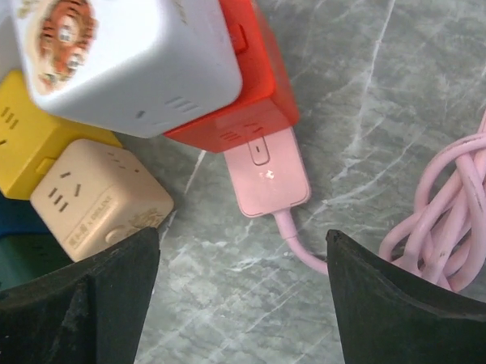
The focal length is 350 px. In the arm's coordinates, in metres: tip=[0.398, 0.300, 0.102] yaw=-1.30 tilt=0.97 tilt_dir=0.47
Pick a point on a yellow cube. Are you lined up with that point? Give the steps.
Yellow cube: pixel (20, 137)
Spot straight below the gripper: (278, 231)
Gap right in the image: about -0.144 m
Gap up in the image: about 0.057 m
Image right, in the arm's axes = (cos(yaw), sin(yaw)) = (cos(-1.30), sin(-1.30)) = (0.267, -0.964)
Image up, in the arm's axes = (-sin(yaw), cos(yaw)) = (0.964, 0.267)
Move = gap right * image right + gap up * image up = -0.144 * (0.267, -0.964) + 0.057 * (0.964, 0.267) = (0.017, 0.154) m
Target = tip + move = (0.398, 0.300) + (0.017, 0.154) = (0.415, 0.454) m
Distance to move = sqrt(0.017^2 + 0.154^2) = 0.155 m
Lined up (within 0.02 m)? 0.155 >= 0.02, so no
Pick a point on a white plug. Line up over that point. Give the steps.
White plug: pixel (99, 198)
Spot straight below the gripper: (278, 231)
Gap right in the image: about -0.094 m
Gap up in the image: about 0.020 m
Image right, in the arm's axes = (cos(yaw), sin(yaw)) = (cos(-1.30), sin(-1.30)) = (0.267, -0.964)
Image up, in the arm's axes = (-sin(yaw), cos(yaw)) = (0.964, 0.267)
Move = gap right * image right + gap up * image up = -0.094 * (0.267, -0.964) + 0.020 * (0.964, 0.267) = (-0.006, 0.096) m
Target = tip + move = (0.398, 0.300) + (-0.006, 0.096) = (0.392, 0.396) m
Distance to move = sqrt((-0.006)^2 + 0.096^2) = 0.096 m
Lined up already (within 0.02 m)? 0.096 >= 0.02, so no
